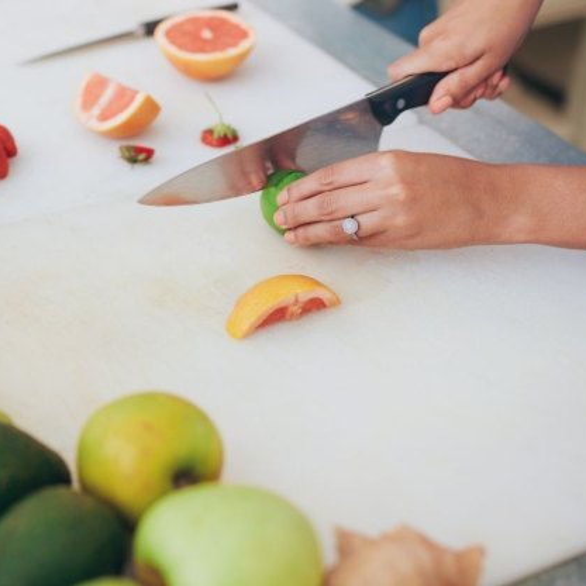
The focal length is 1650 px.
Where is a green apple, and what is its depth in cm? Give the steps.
Position in the image: (147, 450)
Endpoints: (78, 468), (217, 433)
Apparent span = sqrt((217 - 78)**2 + (468 - 433)**2) = 143 px
True span ~ 8.4 cm
Distance = focal length * true span / apparent span = 1650 * 8.4 / 143 = 96.9 cm
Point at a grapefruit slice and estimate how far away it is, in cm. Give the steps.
Position in the image: (278, 303)
Endpoints: (228, 319), (331, 289)
Apparent span = sqrt((331 - 228)**2 + (319 - 289)**2) = 107 px
True span ~ 7.6 cm
Distance = focal length * true span / apparent span = 1650 * 7.6 / 107 = 117.2 cm
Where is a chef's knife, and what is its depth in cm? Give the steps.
Position in the image: (297, 147)
Endpoints: (142, 203), (444, 76)
Apparent span = sqrt((444 - 142)**2 + (203 - 76)**2) = 328 px
True span ~ 25.3 cm
Distance = focal length * true span / apparent span = 1650 * 25.3 / 328 = 127.3 cm
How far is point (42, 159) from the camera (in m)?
1.379
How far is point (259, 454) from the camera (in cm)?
108.1
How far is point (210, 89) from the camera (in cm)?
148.8
